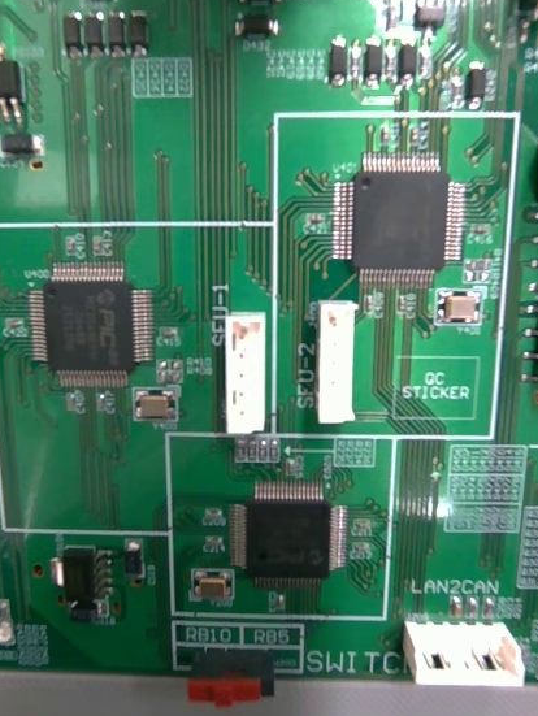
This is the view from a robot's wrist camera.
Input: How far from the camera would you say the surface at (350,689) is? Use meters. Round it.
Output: It's roughly 0.06 m from the lens.
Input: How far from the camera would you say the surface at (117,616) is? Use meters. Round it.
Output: It's roughly 0.06 m from the lens.
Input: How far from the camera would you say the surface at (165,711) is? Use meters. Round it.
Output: It's roughly 0.06 m from the lens.
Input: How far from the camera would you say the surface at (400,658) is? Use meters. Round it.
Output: It's roughly 0.06 m from the lens.
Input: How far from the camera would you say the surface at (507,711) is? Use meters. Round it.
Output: It's roughly 0.06 m from the lens.
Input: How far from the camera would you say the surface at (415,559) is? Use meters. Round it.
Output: It's roughly 0.06 m from the lens.
